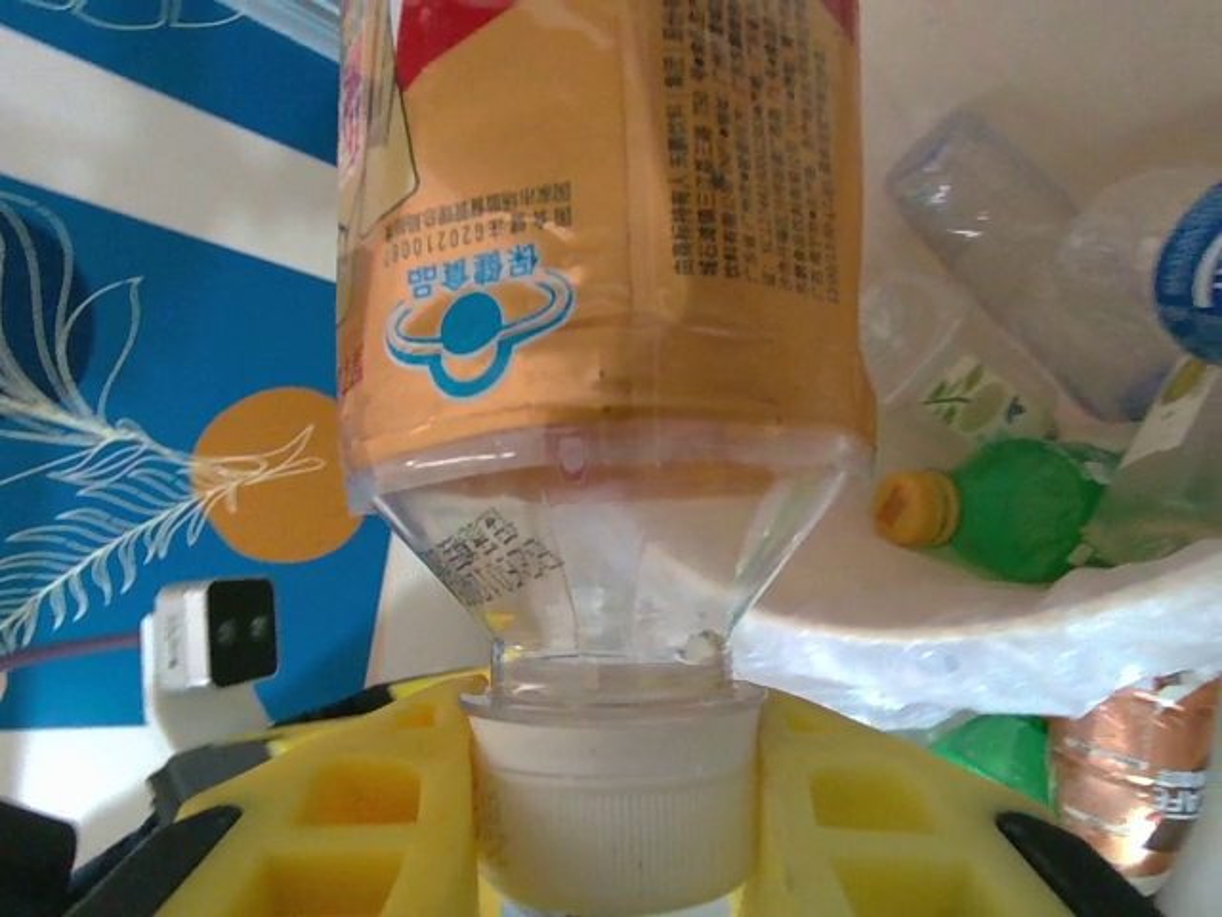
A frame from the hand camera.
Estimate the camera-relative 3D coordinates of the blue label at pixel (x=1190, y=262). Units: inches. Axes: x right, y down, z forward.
(6.9, -2.3, 8.8)
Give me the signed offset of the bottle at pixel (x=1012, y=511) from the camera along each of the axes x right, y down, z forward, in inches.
(6.3, 0.8, 11.5)
